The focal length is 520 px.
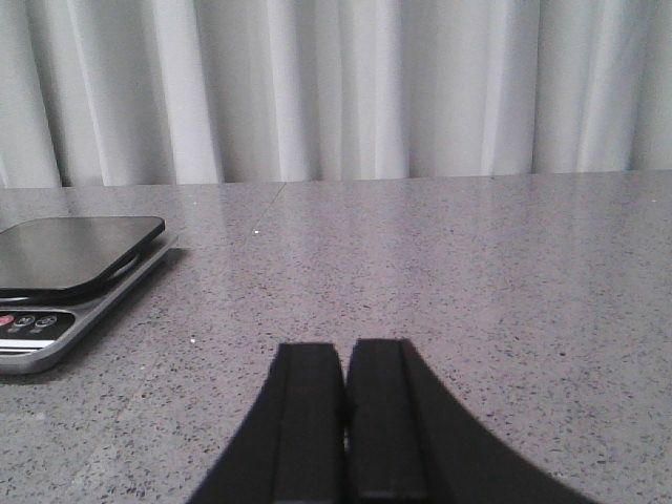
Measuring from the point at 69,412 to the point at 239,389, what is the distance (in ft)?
0.291

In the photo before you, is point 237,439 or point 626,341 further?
point 626,341

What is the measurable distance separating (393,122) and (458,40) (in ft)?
0.416

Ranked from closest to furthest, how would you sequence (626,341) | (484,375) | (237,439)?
1. (237,439)
2. (484,375)
3. (626,341)

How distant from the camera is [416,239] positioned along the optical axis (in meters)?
0.486

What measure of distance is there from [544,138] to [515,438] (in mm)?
539

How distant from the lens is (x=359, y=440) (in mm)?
79

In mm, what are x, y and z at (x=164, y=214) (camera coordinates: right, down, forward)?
(-195, -29, 601)

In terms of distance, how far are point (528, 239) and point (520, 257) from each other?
0.140 feet

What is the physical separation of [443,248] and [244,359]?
0.223m

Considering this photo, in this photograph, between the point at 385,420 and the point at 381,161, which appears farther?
the point at 381,161

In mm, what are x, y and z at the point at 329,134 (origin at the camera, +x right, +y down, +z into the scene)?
(-5, -145, 713)

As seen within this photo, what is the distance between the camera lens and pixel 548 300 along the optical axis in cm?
36.4

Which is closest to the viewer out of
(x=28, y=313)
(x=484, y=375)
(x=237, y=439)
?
(x=237, y=439)

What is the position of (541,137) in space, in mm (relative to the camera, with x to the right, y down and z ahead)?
(277, -136, 690)

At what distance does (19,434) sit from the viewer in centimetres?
26.2

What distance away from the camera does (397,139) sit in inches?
27.35

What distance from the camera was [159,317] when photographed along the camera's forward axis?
36.7 centimetres

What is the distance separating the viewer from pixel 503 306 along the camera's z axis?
359mm

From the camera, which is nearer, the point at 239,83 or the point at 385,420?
the point at 385,420

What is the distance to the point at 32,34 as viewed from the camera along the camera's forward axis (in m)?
0.702

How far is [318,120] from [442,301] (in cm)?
40.8

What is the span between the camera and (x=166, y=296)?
0.398 meters
